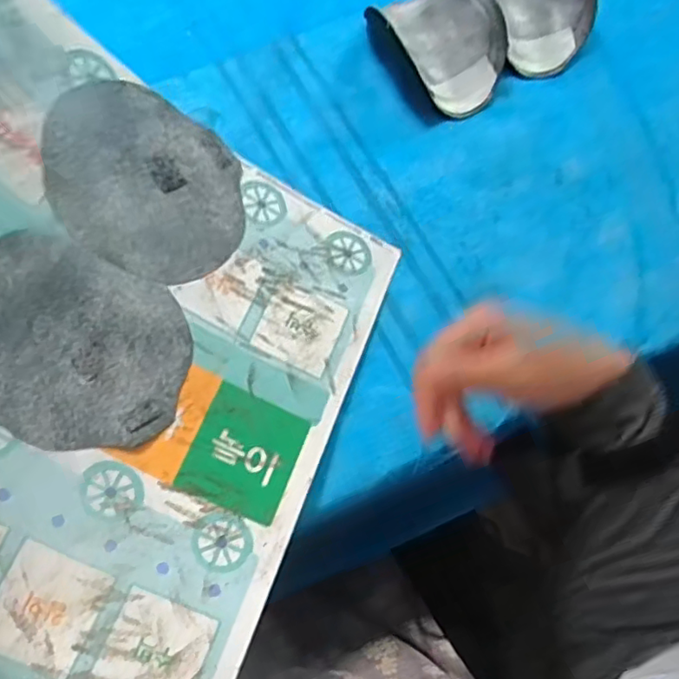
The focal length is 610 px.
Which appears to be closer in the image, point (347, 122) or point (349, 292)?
point (349, 292)

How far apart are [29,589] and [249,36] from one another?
53.3 centimetres

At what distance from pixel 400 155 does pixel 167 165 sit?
21.4cm

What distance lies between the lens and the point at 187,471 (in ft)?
1.306

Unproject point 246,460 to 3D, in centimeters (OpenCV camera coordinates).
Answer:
(-6.7, 8.7, 41.6)

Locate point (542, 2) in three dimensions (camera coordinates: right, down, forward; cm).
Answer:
(18.0, -30.1, 67.7)

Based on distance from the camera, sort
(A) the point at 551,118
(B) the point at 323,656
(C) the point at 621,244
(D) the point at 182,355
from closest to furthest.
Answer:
(D) the point at 182,355, (B) the point at 323,656, (C) the point at 621,244, (A) the point at 551,118

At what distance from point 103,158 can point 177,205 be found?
0.193 ft

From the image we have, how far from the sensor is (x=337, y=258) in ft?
1.712

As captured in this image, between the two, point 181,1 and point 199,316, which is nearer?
point 199,316

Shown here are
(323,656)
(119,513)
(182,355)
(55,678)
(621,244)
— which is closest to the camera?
(55,678)

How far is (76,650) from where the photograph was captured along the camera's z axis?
321 mm

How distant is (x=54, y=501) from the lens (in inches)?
13.88

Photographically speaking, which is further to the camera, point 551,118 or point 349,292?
point 551,118

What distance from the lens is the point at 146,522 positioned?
0.371 m

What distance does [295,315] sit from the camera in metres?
0.482

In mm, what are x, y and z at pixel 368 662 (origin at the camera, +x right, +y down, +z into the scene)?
(25, 286, 498)

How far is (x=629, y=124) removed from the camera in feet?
2.077

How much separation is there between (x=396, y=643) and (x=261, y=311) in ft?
1.048

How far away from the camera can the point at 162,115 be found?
0.494m

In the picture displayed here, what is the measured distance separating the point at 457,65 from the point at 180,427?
0.426 metres

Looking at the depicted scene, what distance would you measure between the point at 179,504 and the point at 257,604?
0.085 m

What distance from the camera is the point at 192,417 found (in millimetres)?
416
